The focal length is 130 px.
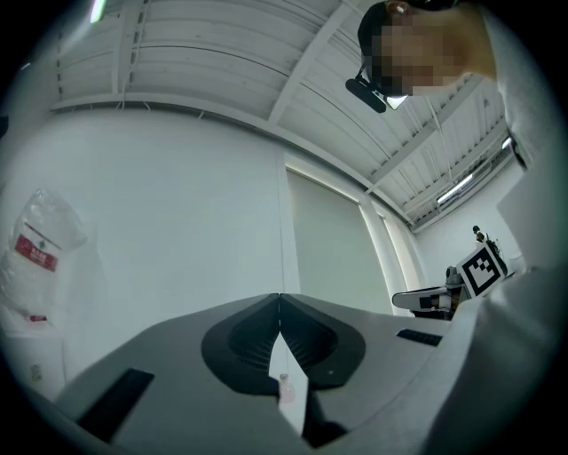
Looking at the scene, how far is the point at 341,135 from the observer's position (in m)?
1.507

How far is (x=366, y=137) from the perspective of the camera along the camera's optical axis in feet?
4.951

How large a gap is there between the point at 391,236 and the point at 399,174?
128.8 cm

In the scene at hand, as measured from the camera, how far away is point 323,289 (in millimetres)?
934

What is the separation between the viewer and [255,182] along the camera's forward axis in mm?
884

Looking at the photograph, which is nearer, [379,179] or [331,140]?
[331,140]

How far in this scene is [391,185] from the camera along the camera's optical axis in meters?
2.328

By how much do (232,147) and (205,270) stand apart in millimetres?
978

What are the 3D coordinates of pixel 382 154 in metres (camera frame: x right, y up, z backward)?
(1.600, 1.203, -1.737)

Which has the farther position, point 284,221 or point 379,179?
point 379,179

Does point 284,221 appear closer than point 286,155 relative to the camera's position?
Yes

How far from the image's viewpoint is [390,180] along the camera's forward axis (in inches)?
87.82

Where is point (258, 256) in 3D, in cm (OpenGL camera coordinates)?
(-12.2, -13.7, -62.8)

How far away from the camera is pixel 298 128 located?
1.418 m

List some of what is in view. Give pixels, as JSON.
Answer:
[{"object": "bottle", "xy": [286, 388]}]

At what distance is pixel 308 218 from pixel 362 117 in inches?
60.18

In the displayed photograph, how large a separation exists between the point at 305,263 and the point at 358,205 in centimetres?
178.1

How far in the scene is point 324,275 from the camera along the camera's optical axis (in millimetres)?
1008
